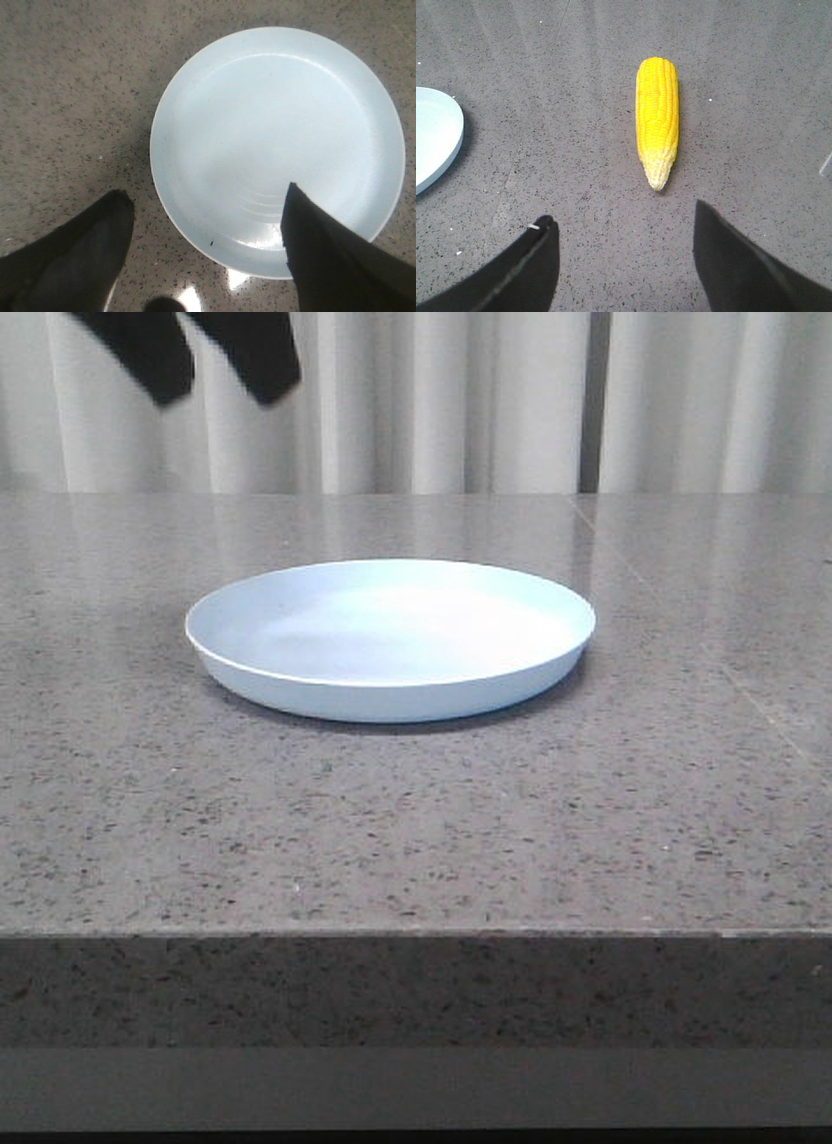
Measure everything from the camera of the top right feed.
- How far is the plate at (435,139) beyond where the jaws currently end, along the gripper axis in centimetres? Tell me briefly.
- It's 25.2 centimeters.
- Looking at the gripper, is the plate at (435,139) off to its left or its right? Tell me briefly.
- Left, I think.
